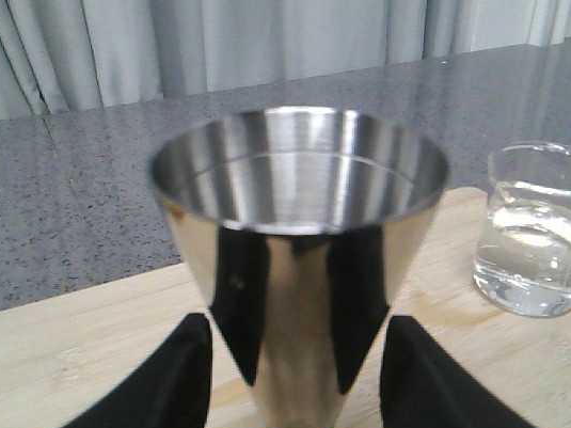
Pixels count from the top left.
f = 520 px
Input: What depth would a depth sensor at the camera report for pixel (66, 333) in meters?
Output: 0.216
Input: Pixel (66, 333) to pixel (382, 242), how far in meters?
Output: 0.187
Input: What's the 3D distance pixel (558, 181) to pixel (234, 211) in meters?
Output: 0.165
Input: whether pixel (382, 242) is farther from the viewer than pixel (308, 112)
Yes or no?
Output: No
